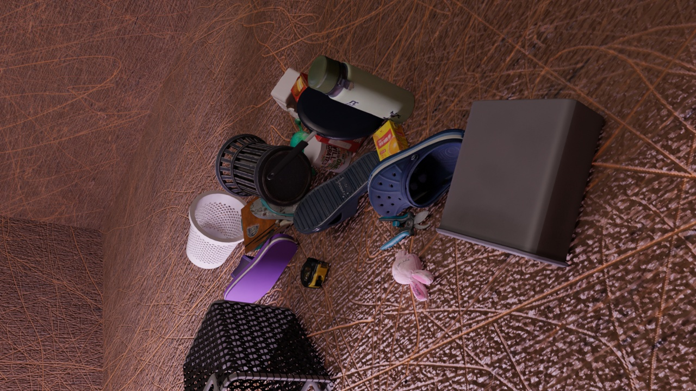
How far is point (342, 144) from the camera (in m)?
1.19
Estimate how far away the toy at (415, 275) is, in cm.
92.4
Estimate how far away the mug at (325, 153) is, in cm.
120.8
